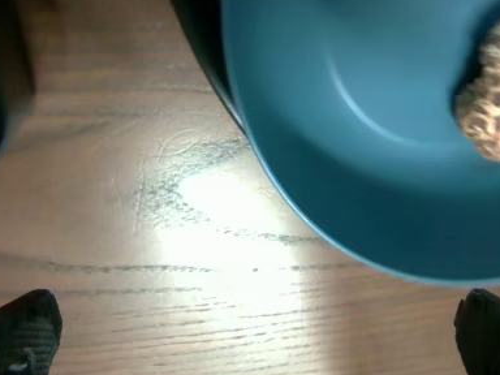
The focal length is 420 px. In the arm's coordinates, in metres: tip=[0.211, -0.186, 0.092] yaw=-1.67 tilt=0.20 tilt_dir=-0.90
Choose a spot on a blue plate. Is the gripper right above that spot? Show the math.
Blue plate: at (363, 8)
Going straight down, the gripper lands at: (226, 167)
Error right in the image ≈ 0.057 m
Error up in the image ≈ 0.068 m
Image right, in the arm's axes = (cos(yaw), sin(yaw)) = (cos(-1.67), sin(-1.67)) = (-0.099, -0.995)
Image up, in the arm's axes = (-sin(yaw), cos(yaw)) = (0.995, -0.099)
Move = error right × image right + error up × image up = 0.057 × (-0.099, -0.995) + 0.068 × (0.995, -0.099) = (0.062, -0.063) m
Goal = tip + move = (0.211, -0.186) + (0.062, -0.063) = (0.273, -0.249) m
Distance to move = √(0.062² + (-0.063)²) = 0.088 m
Lined up (within 0.02 m)? 0.088 ≥ 0.02, so no
